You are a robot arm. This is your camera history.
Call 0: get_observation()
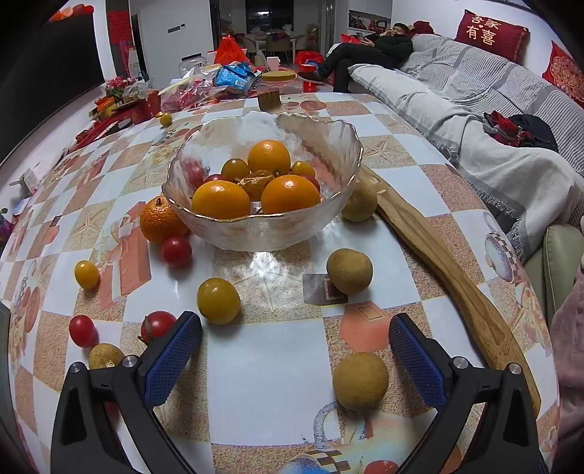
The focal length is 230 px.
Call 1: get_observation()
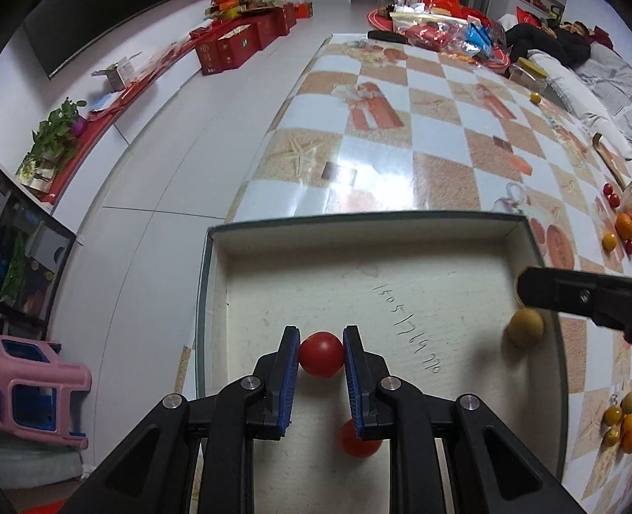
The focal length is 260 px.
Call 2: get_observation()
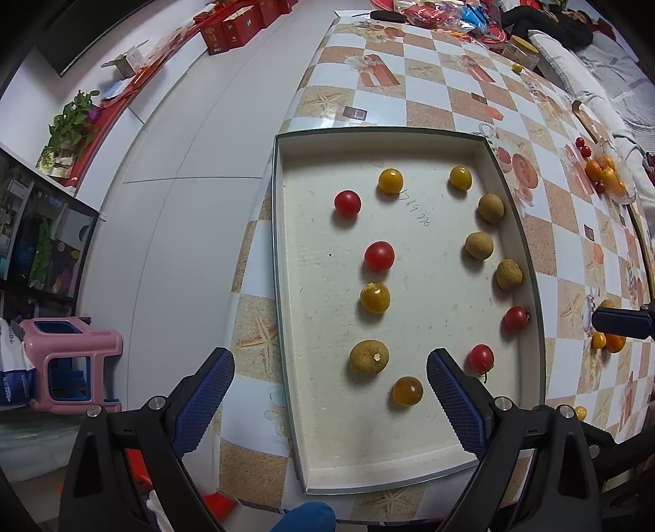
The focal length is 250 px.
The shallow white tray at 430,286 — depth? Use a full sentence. In this image, the depth of the shallow white tray at 430,286 is roughly 0.194 m.
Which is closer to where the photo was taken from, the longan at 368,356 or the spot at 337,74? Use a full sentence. Looking at the longan at 368,356 and the spot at 337,74, what sits nearer the lens is the longan at 368,356.
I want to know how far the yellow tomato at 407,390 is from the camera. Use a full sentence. The camera's distance to the yellow tomato at 407,390 comes out to 0.162 m.
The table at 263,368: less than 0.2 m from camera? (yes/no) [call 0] yes
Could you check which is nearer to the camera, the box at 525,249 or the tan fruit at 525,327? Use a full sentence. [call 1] Between the box at 525,249 and the tan fruit at 525,327, the one more in the foreground is the tan fruit.
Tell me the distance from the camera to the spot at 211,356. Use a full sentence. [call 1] The scene depth at the spot at 211,356 is 0.120 m.
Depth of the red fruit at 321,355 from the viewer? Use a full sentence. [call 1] The picture puts the red fruit at 321,355 at a depth of 0.111 m.
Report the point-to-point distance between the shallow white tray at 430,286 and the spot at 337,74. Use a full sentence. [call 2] The real-world distance between the shallow white tray at 430,286 and the spot at 337,74 is approximately 0.296 m.
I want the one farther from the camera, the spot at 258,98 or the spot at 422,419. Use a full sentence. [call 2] Depth comparison of the spot at 258,98 and the spot at 422,419: the farther is the spot at 258,98.
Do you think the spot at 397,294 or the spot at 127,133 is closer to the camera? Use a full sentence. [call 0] Of the spot at 397,294 and the spot at 127,133, the camera is closer to the spot at 397,294.
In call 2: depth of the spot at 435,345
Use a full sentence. The z-distance from the camera to the spot at 435,345 is 0.185 m.
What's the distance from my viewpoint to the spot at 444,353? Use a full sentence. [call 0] Seen from the camera, the spot at 444,353 lies at a depth of 0.066 m.
